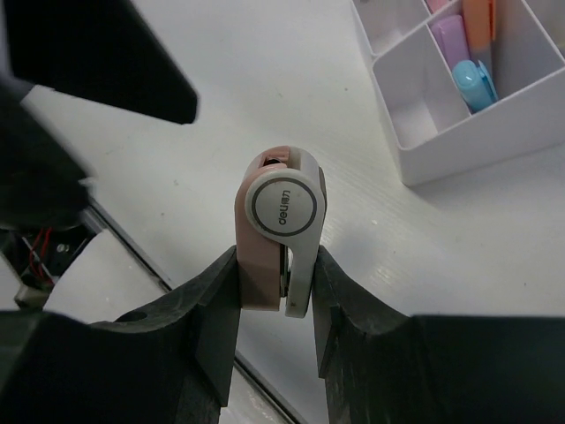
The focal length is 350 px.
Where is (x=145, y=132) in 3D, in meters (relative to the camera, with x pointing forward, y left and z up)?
(0.457, 0.192, 0.101)

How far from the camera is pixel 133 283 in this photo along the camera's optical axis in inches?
14.79

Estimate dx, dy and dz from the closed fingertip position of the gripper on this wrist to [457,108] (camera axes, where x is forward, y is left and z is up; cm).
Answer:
(10.1, -12.8, 9.3)

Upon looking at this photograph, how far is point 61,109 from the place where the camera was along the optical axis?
0.54m

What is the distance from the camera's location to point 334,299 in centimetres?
8.7

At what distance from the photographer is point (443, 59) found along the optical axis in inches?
9.79

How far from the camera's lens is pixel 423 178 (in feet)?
1.00

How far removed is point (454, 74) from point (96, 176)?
17.20 inches

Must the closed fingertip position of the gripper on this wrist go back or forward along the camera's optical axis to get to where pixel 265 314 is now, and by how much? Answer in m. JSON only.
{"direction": "forward", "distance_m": 0.173}

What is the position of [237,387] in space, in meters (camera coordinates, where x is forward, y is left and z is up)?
(0.304, 0.047, -0.157)

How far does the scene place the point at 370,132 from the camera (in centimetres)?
35.1

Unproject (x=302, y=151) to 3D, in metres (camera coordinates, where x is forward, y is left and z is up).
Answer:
(0.122, -0.004, 0.020)

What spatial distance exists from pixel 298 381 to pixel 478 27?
1.009 ft

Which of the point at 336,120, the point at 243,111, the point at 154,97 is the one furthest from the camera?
the point at 243,111

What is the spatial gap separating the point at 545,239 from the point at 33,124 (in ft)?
1.07

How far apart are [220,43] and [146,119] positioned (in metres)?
0.14

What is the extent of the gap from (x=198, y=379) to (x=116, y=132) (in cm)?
47.4

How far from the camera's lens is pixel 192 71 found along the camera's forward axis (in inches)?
18.45

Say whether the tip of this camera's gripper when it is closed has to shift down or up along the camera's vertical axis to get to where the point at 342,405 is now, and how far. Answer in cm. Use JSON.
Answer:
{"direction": "down", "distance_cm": 2.2}

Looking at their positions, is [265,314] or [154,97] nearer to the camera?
[154,97]

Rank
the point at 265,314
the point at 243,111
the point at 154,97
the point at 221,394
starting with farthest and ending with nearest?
the point at 243,111 → the point at 265,314 → the point at 154,97 → the point at 221,394

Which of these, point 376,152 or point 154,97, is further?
point 376,152

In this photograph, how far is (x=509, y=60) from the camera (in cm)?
25.2

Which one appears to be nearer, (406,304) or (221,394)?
(221,394)

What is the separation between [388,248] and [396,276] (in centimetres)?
2.5

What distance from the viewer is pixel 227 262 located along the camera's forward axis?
120 millimetres

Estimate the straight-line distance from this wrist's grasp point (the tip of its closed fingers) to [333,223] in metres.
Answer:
0.19
